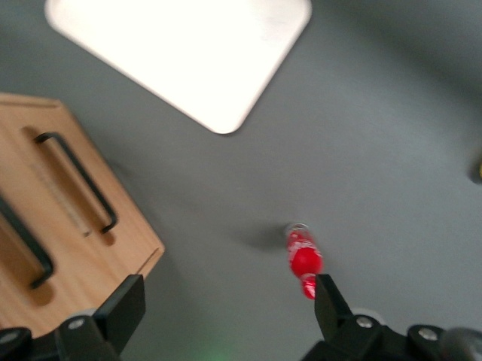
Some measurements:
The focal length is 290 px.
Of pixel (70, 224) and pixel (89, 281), pixel (89, 281) is higher.
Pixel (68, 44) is zero centimetres above the tabletop.
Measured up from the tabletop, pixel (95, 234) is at fifteen centimetres.
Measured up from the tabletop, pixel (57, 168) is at thirteen centimetres.
